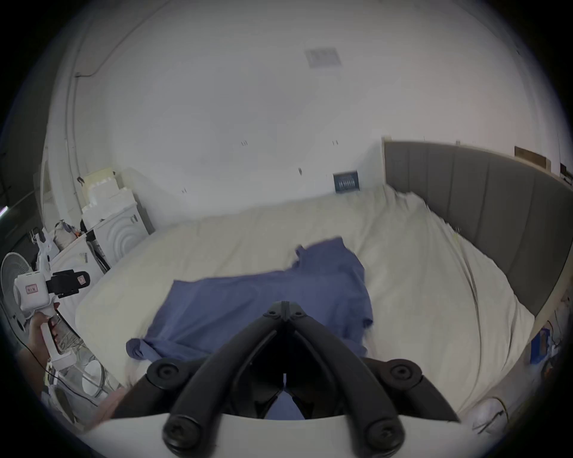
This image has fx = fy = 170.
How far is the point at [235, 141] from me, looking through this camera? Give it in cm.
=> approx. 105.7 cm
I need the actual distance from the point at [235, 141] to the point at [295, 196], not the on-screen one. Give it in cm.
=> approx. 58.1 cm
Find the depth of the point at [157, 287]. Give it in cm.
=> approx. 52.1 cm
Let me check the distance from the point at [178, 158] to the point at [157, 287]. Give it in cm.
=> approx. 107.2 cm
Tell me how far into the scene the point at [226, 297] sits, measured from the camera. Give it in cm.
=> approx. 43.5 cm
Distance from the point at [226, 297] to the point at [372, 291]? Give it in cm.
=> approx. 38.6 cm
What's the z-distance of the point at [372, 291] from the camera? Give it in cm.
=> approx. 35.0 cm
